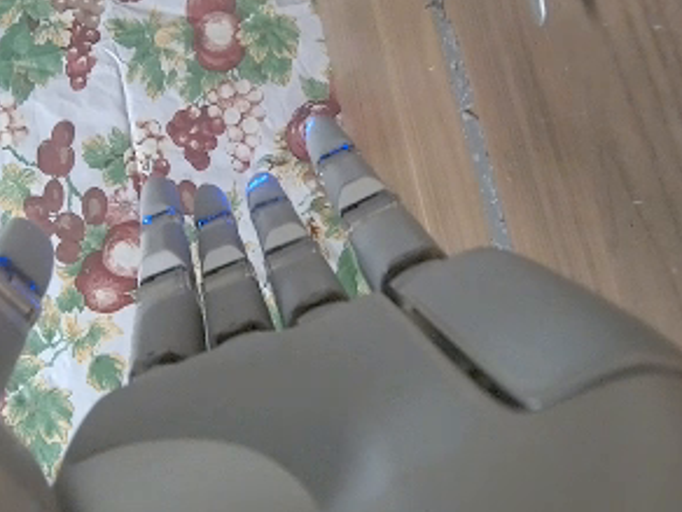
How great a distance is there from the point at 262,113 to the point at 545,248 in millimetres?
346

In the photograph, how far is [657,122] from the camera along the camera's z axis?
18.1 cm

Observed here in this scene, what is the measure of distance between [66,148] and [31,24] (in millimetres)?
137

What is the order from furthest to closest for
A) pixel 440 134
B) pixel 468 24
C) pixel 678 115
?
pixel 440 134 > pixel 468 24 > pixel 678 115

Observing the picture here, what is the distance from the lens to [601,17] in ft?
0.62

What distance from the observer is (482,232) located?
30.7 cm

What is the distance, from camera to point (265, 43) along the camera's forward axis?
0.53 m

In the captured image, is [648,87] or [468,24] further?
[468,24]

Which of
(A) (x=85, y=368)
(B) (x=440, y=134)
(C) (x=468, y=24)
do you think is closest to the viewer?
(C) (x=468, y=24)

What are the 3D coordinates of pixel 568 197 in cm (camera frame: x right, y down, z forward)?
(8.6, -2.3, 23.0)

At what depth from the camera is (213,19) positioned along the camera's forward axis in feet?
1.72

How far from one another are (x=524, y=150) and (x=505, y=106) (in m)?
0.02

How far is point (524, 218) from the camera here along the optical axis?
265 millimetres

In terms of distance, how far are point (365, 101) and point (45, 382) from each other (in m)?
0.38

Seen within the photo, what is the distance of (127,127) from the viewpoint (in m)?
0.50

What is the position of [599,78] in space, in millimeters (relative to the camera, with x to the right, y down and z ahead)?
(84, -57, 198)

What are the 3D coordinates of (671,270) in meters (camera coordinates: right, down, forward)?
(0.099, 0.002, 0.192)

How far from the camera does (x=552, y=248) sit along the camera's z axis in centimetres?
24.9

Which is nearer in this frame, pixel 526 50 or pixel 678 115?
pixel 678 115

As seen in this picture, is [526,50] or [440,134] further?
[440,134]

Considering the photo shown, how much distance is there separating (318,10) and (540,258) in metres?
0.38

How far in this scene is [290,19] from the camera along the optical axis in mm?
541

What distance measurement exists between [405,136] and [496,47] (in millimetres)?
134
